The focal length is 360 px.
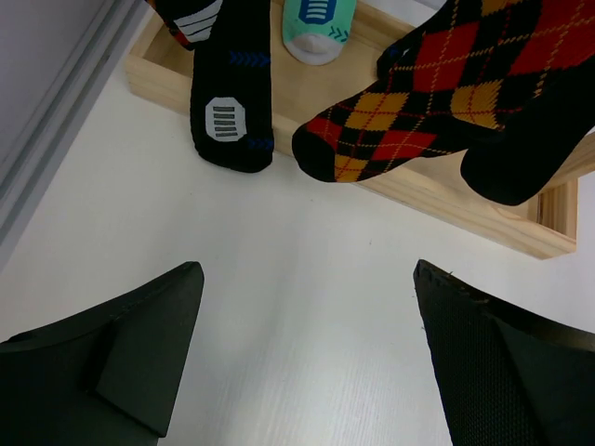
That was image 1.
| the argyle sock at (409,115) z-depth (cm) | 23.6 |
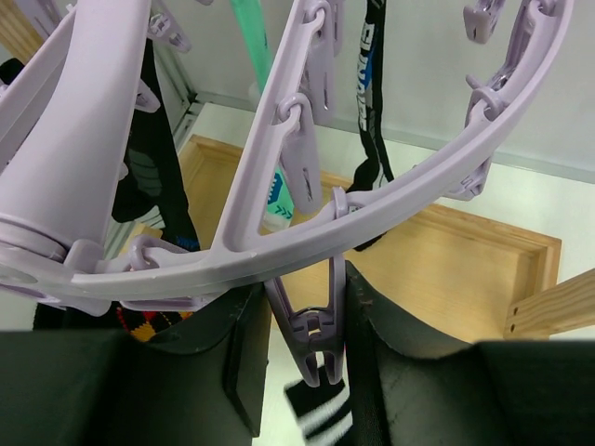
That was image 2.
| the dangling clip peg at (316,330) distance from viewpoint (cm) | 12.4 |
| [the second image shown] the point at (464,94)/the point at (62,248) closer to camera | point at (62,248) |
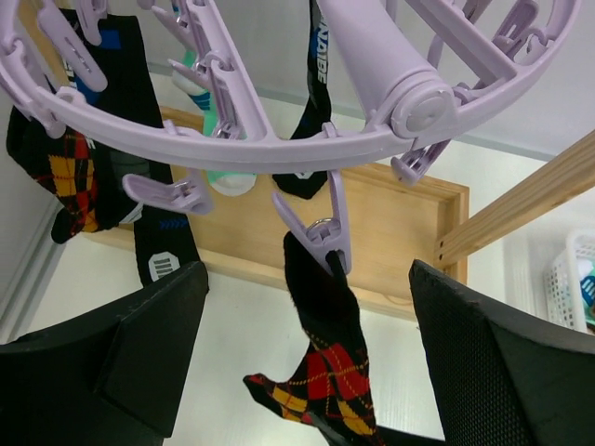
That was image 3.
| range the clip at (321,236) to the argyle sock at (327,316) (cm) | 5.9 |
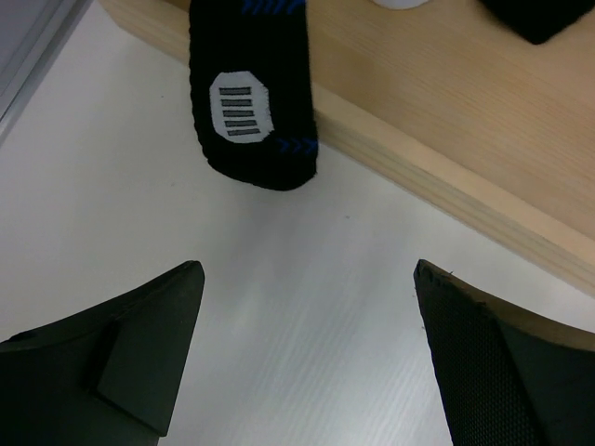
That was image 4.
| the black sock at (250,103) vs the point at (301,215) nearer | black sock at (250,103) |
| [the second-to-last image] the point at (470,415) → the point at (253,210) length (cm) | 52.5 |
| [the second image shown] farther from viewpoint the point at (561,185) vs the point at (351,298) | point at (561,185) |
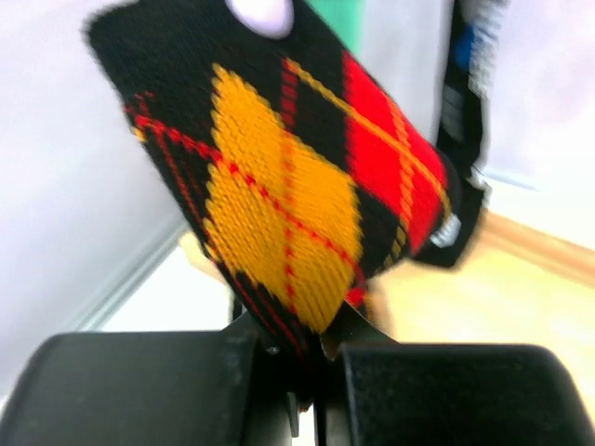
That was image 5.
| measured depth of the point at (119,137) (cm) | 43.2 |
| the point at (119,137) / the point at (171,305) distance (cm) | 21.0 |
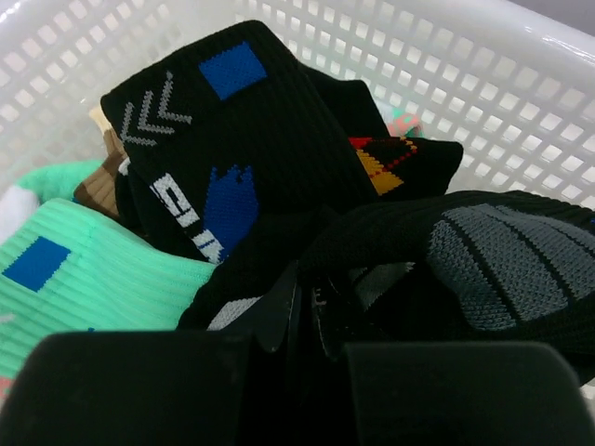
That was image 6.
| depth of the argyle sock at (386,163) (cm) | 17.1 |
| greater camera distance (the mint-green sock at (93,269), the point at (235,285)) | mint-green sock at (93,269) |
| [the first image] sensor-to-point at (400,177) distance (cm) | 41.5 |
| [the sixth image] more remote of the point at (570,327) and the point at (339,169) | point at (339,169) |
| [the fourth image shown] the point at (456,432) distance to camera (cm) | 10.7 |
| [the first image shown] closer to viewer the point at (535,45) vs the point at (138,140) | point at (535,45) |
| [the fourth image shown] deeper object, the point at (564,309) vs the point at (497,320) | point at (564,309) |
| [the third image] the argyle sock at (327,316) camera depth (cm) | 22.5 |
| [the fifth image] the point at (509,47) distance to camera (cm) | 46.3 |
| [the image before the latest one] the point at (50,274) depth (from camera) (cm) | 41.3 |
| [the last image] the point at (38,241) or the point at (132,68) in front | point at (38,241) |
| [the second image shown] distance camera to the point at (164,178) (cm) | 37.1 |
